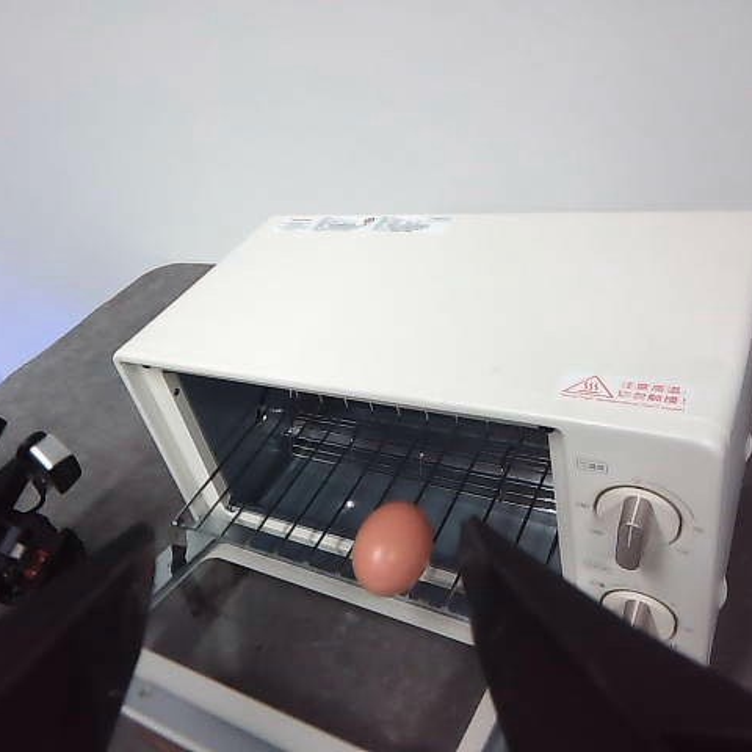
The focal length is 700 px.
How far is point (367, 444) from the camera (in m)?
0.59
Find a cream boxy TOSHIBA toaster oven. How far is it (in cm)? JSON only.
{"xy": [541, 375], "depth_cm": 34.5}
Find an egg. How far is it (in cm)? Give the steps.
Pixel: (392, 549)
Opposite edges: (393, 502), (393, 592)
Size in pixels = 592 - 502 = 90 px
Real size ≈ 5.2 cm
Depth = focal length · real size / size in pixels = 700 · 5.2 / 90 = 40.4 cm
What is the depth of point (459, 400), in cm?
34.6
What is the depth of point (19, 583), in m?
0.49
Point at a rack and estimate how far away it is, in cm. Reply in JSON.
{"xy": [309, 462], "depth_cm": 60.3}
